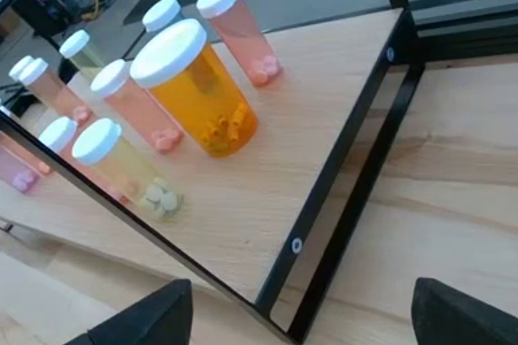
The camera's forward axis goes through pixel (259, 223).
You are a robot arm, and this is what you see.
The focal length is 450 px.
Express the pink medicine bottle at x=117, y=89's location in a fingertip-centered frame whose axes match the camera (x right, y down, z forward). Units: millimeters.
(-85, -89, 126)
